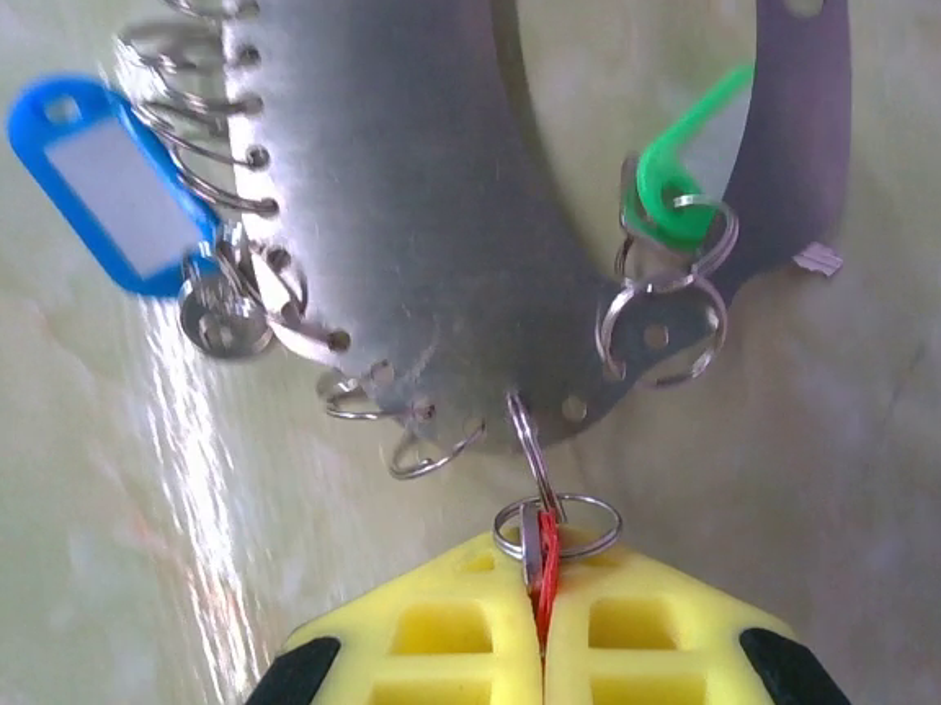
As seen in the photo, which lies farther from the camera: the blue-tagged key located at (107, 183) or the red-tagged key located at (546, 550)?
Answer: the blue-tagged key
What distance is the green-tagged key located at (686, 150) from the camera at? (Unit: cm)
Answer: ~14 centimetres
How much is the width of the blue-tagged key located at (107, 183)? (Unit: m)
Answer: ~0.02 metres
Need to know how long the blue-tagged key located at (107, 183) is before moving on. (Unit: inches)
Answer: ~2 inches
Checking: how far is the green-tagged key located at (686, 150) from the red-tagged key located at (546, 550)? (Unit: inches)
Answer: ~4 inches
